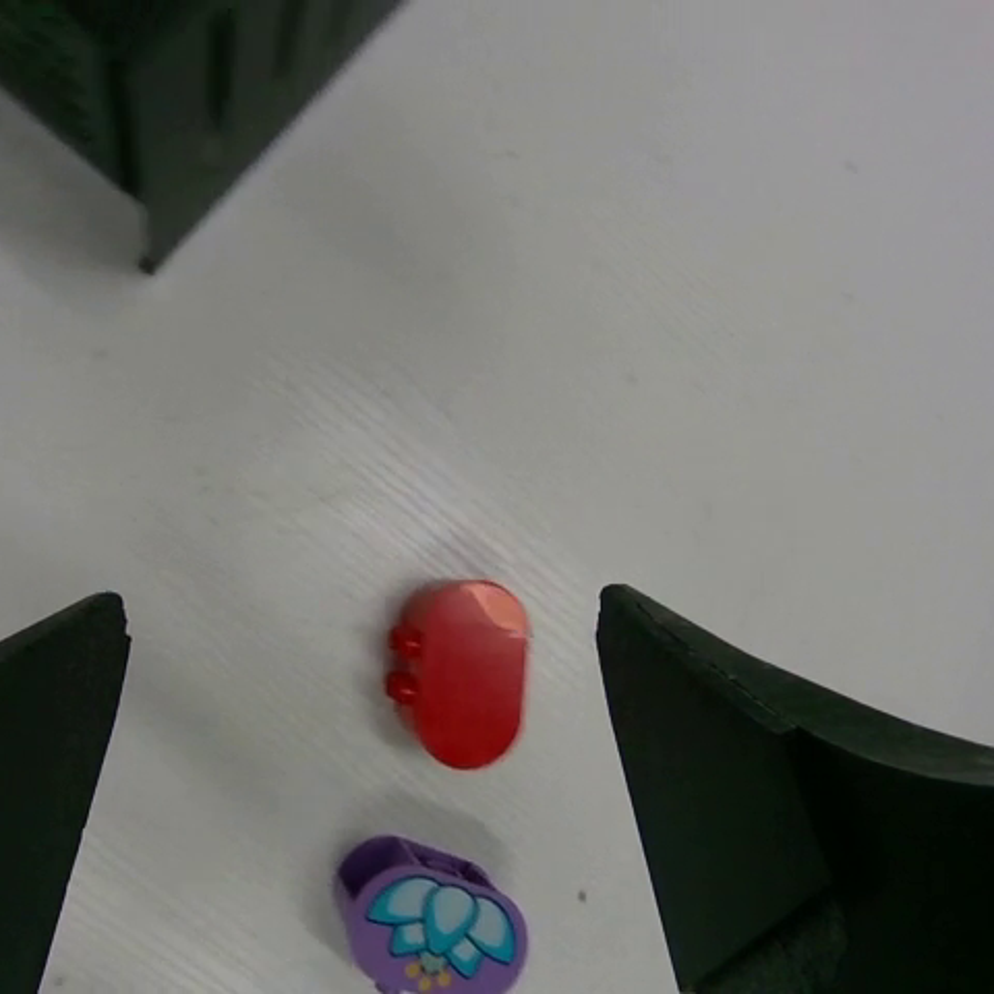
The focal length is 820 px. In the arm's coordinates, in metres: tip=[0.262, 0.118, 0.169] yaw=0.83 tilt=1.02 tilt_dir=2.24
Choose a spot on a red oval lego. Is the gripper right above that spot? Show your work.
Red oval lego: pixel (460, 632)
Spot straight below the gripper: (275, 609)
Gap right in the picture ≈ 0.058 m
Gap up in the picture ≈ -0.009 m
Picture right, in the arm's axes = (cos(yaw), sin(yaw)) = (cos(0.83), sin(0.83)) = (0.675, 0.738)
Picture up, in the arm's axes = (-sin(yaw), cos(yaw)) = (-0.738, 0.675)
Move = gap right · picture right + gap up · picture up = 0.058 · (0.675, 0.738) + (-0.009) · (-0.738, 0.675) = (0.046, 0.037) m
Target = tip + move = (0.262, 0.118) + (0.046, 0.037) = (0.308, 0.155) m
Distance to move = √(0.046² + 0.037²) = 0.059 m
Lined up (within 0.02 m)? 0.059 ≥ 0.02, so no
